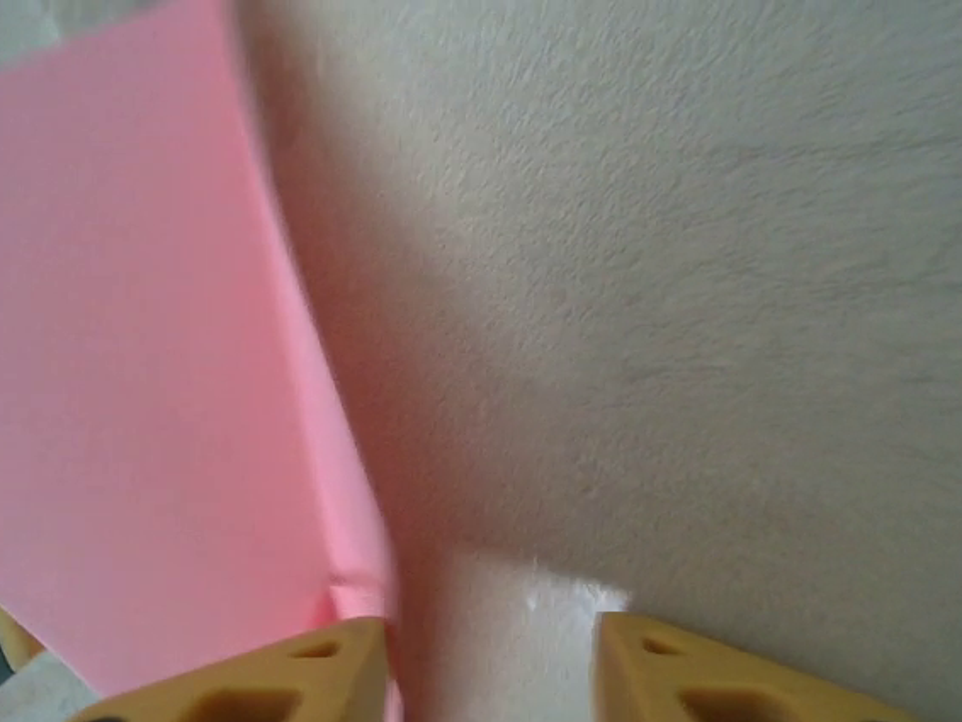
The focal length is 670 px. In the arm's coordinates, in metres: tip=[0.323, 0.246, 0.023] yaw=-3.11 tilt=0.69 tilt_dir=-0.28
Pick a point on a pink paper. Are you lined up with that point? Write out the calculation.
Pink paper: pixel (162, 505)
Spot straight below the gripper: (544, 606)
Offset right in the picture ≈ -0.076 m
Offset up in the picture ≈ 0.003 m
Picture right, in the arm's axes = (cos(yaw), sin(yaw)) = (cos(-3.11), sin(-3.11)) = (-1.000, -0.032)
Picture up, in the arm's axes = (-sin(yaw), cos(yaw)) = (0.032, -1.000)
Move = offset right × picture right + offset up × picture up = -0.076 × (-1.000, -0.032) + 0.003 × (0.032, -1.000) = (0.076, -0.001) m
Goal = tip + move = (0.323, 0.246) + (0.076, -0.001) = (0.399, 0.245) m
Length of the move = √(0.076² + (-0.001)²) = 0.076 m
Lined up (within 0.02 m)? 0.076 ≥ 0.02, so no
